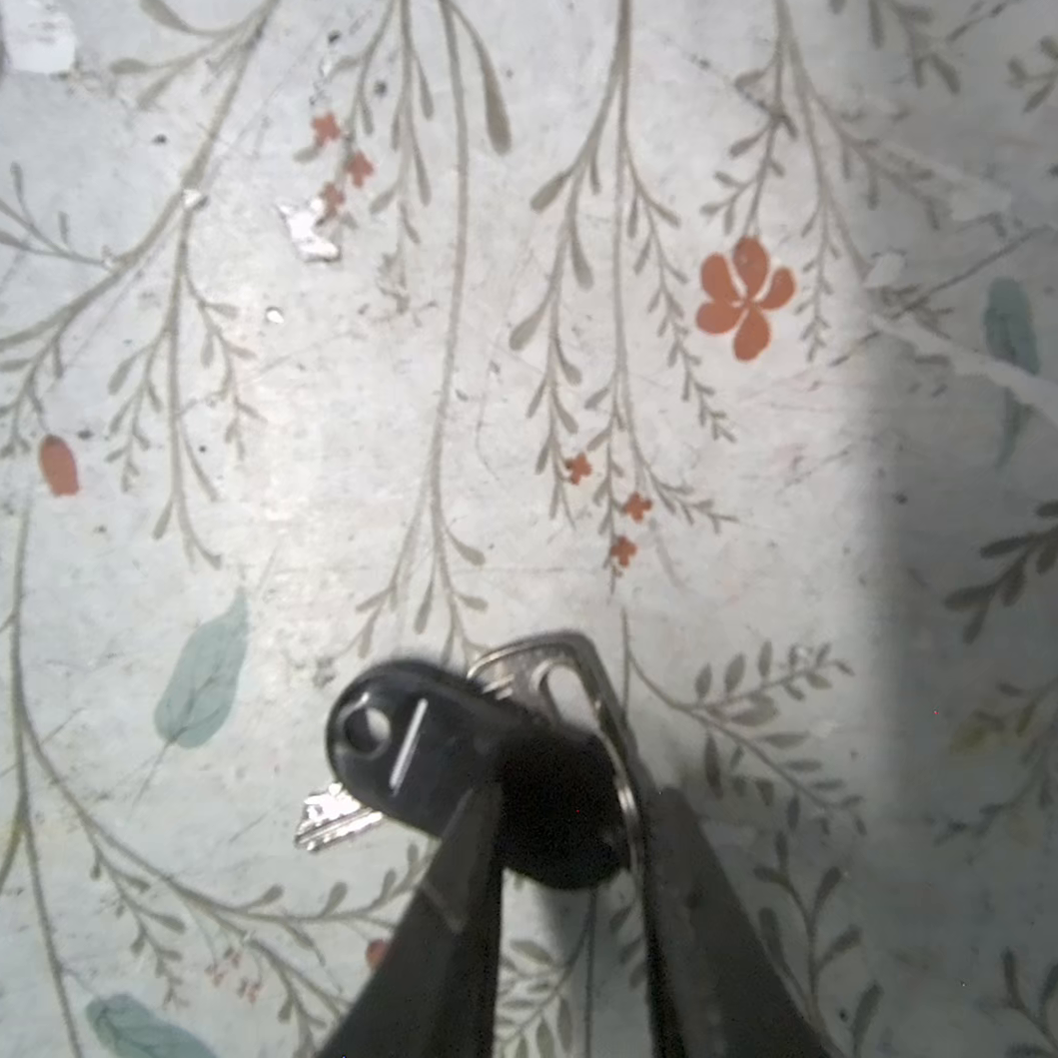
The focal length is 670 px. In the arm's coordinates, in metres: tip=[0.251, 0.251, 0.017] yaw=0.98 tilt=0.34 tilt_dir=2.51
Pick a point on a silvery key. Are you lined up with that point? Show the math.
Silvery key: pixel (333, 814)
Spot straight below the gripper: (568, 802)
Offset right in the picture: about -0.037 m
Offset up in the picture: about -0.004 m
Picture right, in the arm's axes = (cos(yaw), sin(yaw)) = (cos(0.98), sin(0.98)) = (0.557, 0.830)
Picture up, in the arm's axes = (-sin(yaw), cos(yaw)) = (-0.830, 0.557)
Move = offset right * picture right + offset up * picture up = -0.037 * (0.557, 0.830) + (-0.004) * (-0.830, 0.557) = (-0.017, -0.033) m
Goal = tip + move = (0.251, 0.251) + (-0.017, -0.033) = (0.234, 0.218) m
Length of the move = sqrt((-0.017)^2 + (-0.033)^2) = 0.037 m
Lined up (within 0.02 m)? 0.037 >= 0.02, so no
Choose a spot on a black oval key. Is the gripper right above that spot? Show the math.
Black oval key: pixel (443, 751)
Spot straight below the gripper: (568, 802)
Offset right in the picture: about -0.018 m
Offset up in the picture: about 0.009 m
Picture right, in the arm's axes = (cos(yaw), sin(yaw)) = (cos(0.98), sin(0.98)) = (0.557, 0.830)
Picture up, in the arm's axes = (-sin(yaw), cos(yaw)) = (-0.830, 0.557)
Move = offset right * picture right + offset up * picture up = -0.018 * (0.557, 0.830) + 0.009 * (-0.830, 0.557) = (-0.017, -0.010) m
Goal = tip + move = (0.251, 0.251) + (-0.017, -0.010) = (0.234, 0.241) m
Length of the move = sqrt((-0.017)^2 + (-0.010)^2) = 0.01972 m
Lined up (within 0.02 m)? 0.01972 < 0.02, so yes
